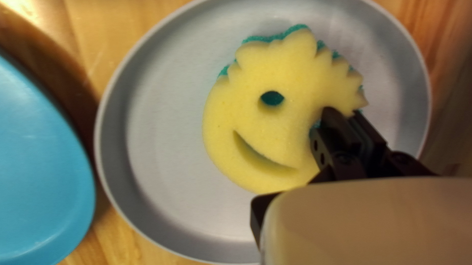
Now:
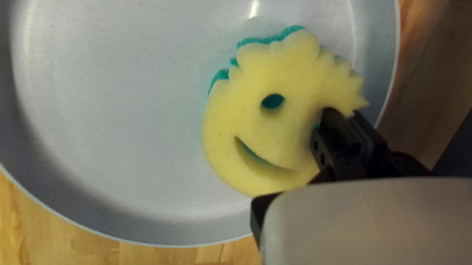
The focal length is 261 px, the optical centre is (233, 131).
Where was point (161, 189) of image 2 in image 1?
[240, 220]
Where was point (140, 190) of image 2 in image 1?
[223, 223]
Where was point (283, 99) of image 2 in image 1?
moved
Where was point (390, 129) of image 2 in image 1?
[433, 145]
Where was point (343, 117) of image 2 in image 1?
on the gripper
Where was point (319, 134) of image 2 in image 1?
on the gripper
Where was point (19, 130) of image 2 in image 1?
[140, 199]
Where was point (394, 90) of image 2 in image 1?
[432, 114]
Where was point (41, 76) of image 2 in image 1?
[150, 161]
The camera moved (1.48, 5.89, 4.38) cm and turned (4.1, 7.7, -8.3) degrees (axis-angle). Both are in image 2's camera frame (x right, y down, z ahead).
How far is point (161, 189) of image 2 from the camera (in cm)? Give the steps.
Same point in image 1: (240, 220)
Lens distortion: small
Corrected for the turn = (240, 220) rotated by (-4.1, -7.7, 8.3) degrees = (190, 240)
Disparity in y = 240 − 189 = 51 px
Pixels from centre = 240 − 131 = 109 px
Depth = (focal length × move down − pixels from centre × move ahead) ÷ disparity = (261 × 5.89 − 109 × 4.38) ÷ 51 = (1537.29 − 477.42) ÷ 51 = 1059.87 ÷ 51 = 20.8 cm
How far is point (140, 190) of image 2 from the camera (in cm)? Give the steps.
Same point in image 1: (223, 223)
Lens distortion: small
Corrected for the turn = (223, 223) rotated by (-4.1, -7.7, 8.3) degrees = (171, 241)
Disparity in y = 241 − 190 = 51 px
Pixels from centre = 241 − 131 = 110 px
Depth = (focal length × move down − pixels from centre × move ahead) ÷ disparity = (261 × 5.89 − 110 × 4.38) ÷ 51 = (1537.29 − 481.8) ÷ 51 = 1055.49 ÷ 51 = 20.7 cm
